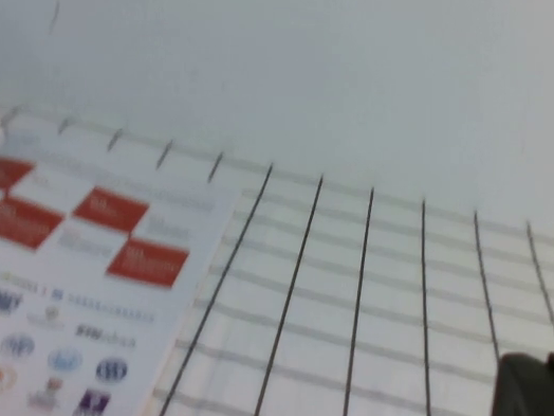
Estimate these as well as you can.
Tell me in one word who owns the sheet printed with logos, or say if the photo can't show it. Unknown
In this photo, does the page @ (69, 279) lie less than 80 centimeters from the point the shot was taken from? yes
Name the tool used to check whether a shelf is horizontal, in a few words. A spirit level
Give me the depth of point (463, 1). approx. 50.2 centimeters
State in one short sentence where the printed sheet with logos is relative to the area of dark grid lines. The printed sheet is to the left of the visible dark grid lines.
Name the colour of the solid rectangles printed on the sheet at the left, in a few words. Red, slightly orange
